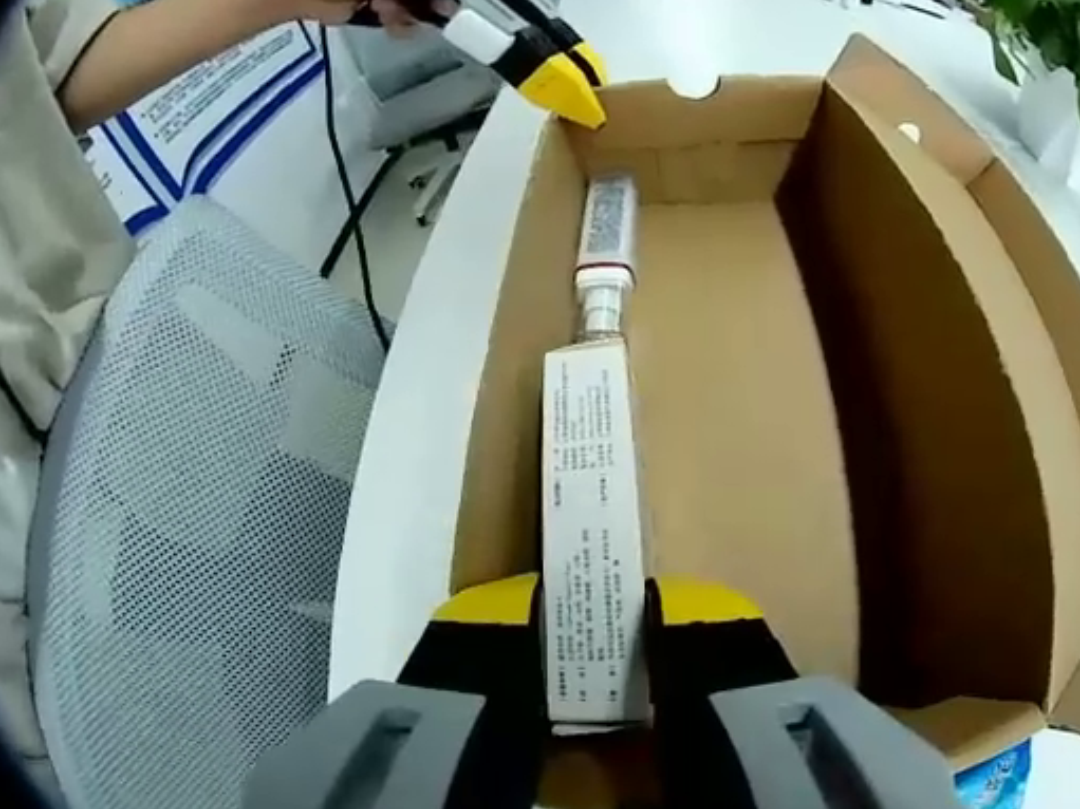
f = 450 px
Any idea how wide the small carton is (centimetres)? -> 2.7
Find the real distance, not the image one, between the small carton at [594, 518] and the tube at [605, 243]. Measure in centimetres. -> 14.7
